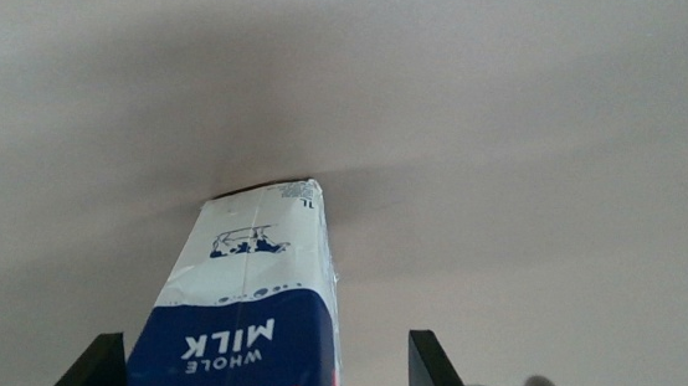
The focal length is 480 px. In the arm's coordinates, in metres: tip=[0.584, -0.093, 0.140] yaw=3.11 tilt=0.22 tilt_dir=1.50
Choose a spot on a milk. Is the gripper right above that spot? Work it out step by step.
Milk: at (240, 360)
Going straight down, the gripper lands at: (278, 208)
Gap right in the image ≈ -0.005 m
Gap up in the image ≈ 0.012 m (as if seen from straight overhead; perspective puts the point's pixel below the landing spot)
Image right, in the arm's axes = (cos(yaw), sin(yaw)) = (cos(3.11), sin(3.11)) = (-1.000, 0.032)
Image up, in the arm's axes = (-sin(yaw), cos(yaw)) = (-0.032, -1.000)
Move = gap right * image right + gap up * image up = -0.005 * (-1.000, 0.032) + 0.012 * (-0.032, -1.000) = (0.005, -0.012) m
Goal = tip + move = (0.584, -0.093) + (0.005, -0.012) = (0.589, -0.105) m
Distance to move = sqrt(0.005^2 + (-0.012)^2) = 0.013 m
Lined up (within 0.02 m)? 0.013 < 0.02, so yes
